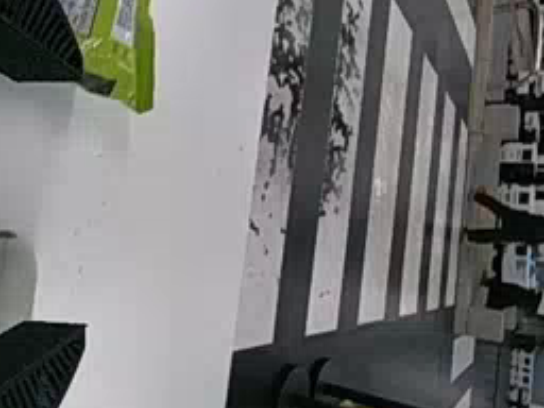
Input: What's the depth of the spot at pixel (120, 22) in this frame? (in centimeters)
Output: 29.2 centimeters.
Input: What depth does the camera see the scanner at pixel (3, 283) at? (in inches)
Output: 9.8 inches.
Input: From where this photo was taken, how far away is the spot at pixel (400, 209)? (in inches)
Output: 143.3 inches.
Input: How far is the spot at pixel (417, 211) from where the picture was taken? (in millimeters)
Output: 4060 millimeters.
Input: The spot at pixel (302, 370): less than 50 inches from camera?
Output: No.
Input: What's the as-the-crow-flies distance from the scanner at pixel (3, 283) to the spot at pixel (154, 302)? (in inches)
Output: 6.8 inches.
